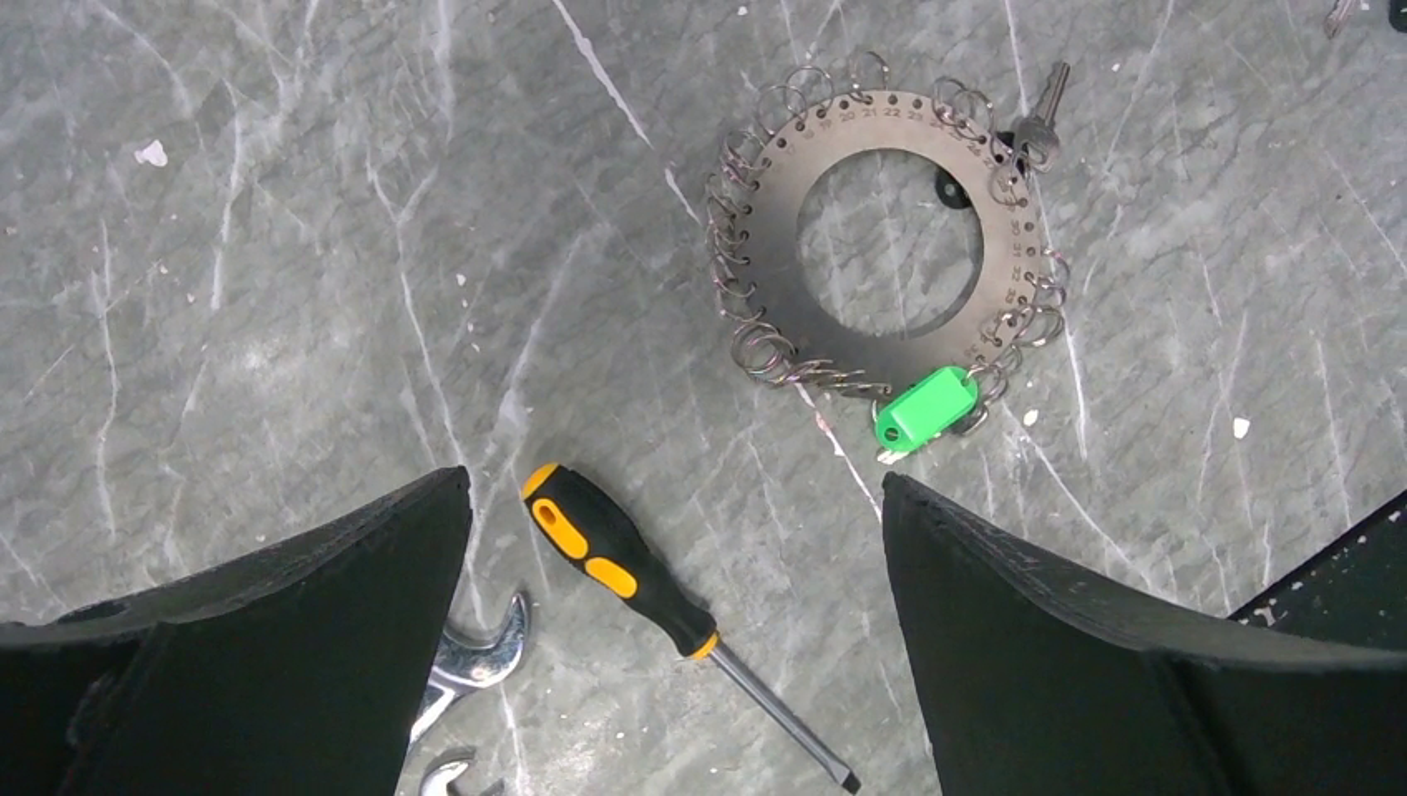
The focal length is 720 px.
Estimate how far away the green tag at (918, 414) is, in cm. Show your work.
Real size ~ 4.6 cm
Endpoints: (881, 441), (968, 380)
Size in pixels = sqrt((968 - 881)**2 + (441 - 380)**2) = 106 px
Distance from the camera = focal length * real size / size in pixels = 720 * 4.6 / 106 = 31.2 cm
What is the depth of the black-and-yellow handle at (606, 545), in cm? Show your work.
Real size ~ 10.3 cm
Endpoints: (531, 476), (715, 644)
Size in pixels = sqrt((715 - 531)**2 + (644 - 476)**2) = 249 px
Distance from the camera = focal length * real size / size in pixels = 720 * 10.3 / 249 = 29.8 cm
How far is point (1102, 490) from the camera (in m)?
0.33
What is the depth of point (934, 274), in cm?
32.7
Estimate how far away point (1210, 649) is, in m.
0.06
